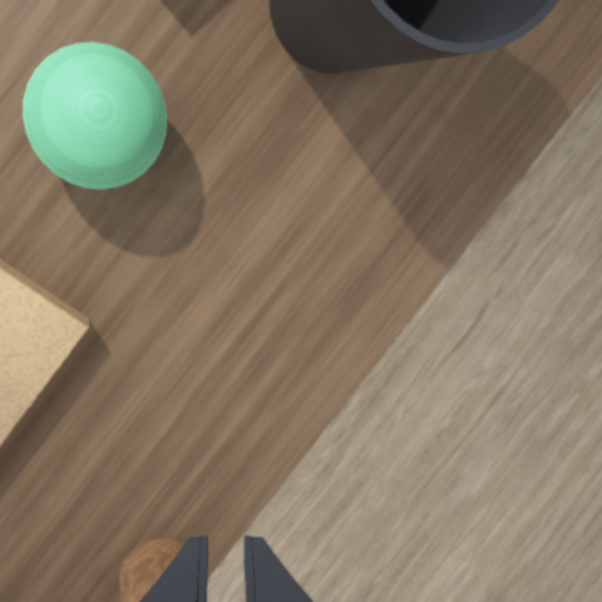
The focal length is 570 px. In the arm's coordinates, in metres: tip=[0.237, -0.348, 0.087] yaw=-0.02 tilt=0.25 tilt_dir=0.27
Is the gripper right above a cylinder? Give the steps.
Cylinder: pixel (146, 567)
Spot straight below the gripper: (166, 394)
Offset right in the picture ≈ -0.014 m
Offset up in the picture ≈ -0.082 m
Picture right, in the arm's axes = (cos(yaw), sin(yaw)) = (cos(-0.02), sin(-0.02)) = (1.000, -0.020)
Picture up, in the arm's axes = (-sin(yaw), cos(yaw)) = (0.020, 1.000)
Move = offset right × picture right + offset up × picture up = -0.014 × (1.000, -0.020) + (-0.082) × (0.020, 1.000) = (-0.016, -0.082) m
Target = tip + move = (0.237, -0.348) + (-0.016, -0.082) = (0.221, -0.430) m
Distance to move = √((-0.016)² + (-0.082)²) = 0.084 m
Lined up (within 0.02 m)? 0.084 ≥ 0.02, so no
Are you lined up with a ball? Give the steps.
Ball: pixel (94, 116)
Spot straight below the gripper: (166, 394)
Offset right in the picture ≈ -0.032 m
Offset up in the picture ≈ 0.129 m
Picture right, in the arm's axes = (cos(yaw), sin(yaw)) = (cos(-0.02), sin(-0.02)) = (1.000, -0.020)
Picture up, in the arm's axes = (-sin(yaw), cos(yaw)) = (0.020, 1.000)
Move = offset right × picture right + offset up × picture up = -0.032 × (1.000, -0.020) + 0.129 × (0.020, 1.000) = (-0.029, 0.130) m
Target = tip + move = (0.237, -0.348) + (-0.029, 0.130) = (0.208, -0.218) m
Distance to move = √((-0.029)² + 0.130²) = 0.133 m
Lined up (within 0.02 m)? 0.133 ≥ 0.02, so no
